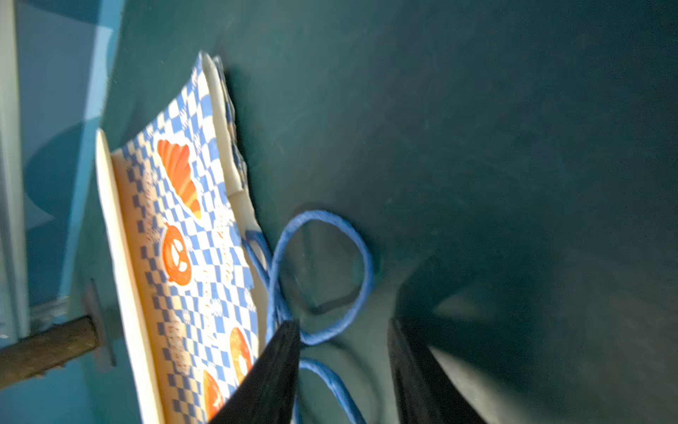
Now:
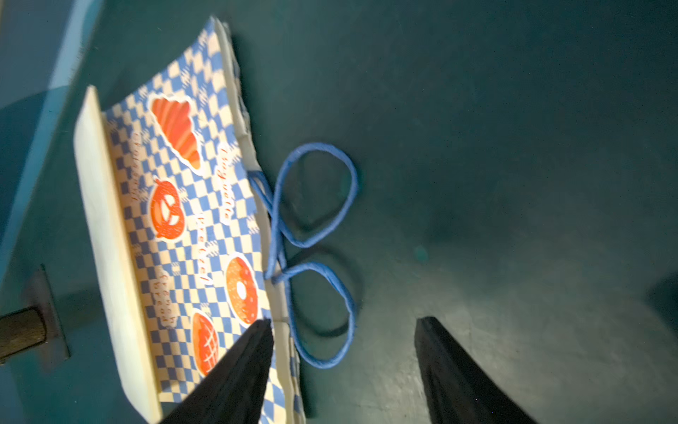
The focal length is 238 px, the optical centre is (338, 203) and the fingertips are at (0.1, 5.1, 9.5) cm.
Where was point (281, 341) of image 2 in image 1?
out of view
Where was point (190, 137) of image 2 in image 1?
[190, 185]
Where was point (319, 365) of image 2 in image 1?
out of view
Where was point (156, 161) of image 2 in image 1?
[164, 203]
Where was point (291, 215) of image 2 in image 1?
[295, 291]
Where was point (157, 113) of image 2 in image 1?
[161, 155]
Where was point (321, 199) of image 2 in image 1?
[329, 280]
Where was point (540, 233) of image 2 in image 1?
out of view
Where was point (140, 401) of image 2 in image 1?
out of view
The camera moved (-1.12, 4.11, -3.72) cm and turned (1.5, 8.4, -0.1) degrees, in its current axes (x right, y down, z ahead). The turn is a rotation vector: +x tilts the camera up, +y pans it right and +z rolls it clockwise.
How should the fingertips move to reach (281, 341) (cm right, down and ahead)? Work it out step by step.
Same point in image 1: out of view, so can't triangulate
Estimated depth ≈ 16.4 cm
Right of the camera ≈ -3.9 cm
Down from the camera ≈ 8.9 cm
Offset = (right, down, depth) - fingertips = (-3.9, 8.9, 16.4) - (0.1, 5.1, 9.5) = (-4.0, 3.8, 6.9) cm
Is that point where the fingertips would close? no
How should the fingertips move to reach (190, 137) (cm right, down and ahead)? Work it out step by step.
Same point in image 1: (190, 185)
Lens distortion: small
With the camera's turn undone = (190, 185) rotated by (-1.5, -8.4, 0.1) degrees = (137, 189)
Disparity in x = 137 - 190 = -53 px
Pixels from centre = 137 - 338 = -201 px
Depth = (focal length × move right - pixels from centre × move ahead) / disparity = (238 × (-1.12) - (-201) × (-3.72)) / (-53) = (-266.56 - 747.72) / (-53) = -1014.28 / (-53) = 19.1 cm
Right of the camera ≈ -11.9 cm
Down from the camera ≈ -4.9 cm
Offset = (right, down, depth) - fingertips = (-11.9, -4.9, 19.1) - (0.1, 5.1, 9.5) = (-12.0, -10.0, 9.6) cm
Is that point where the fingertips would close? no
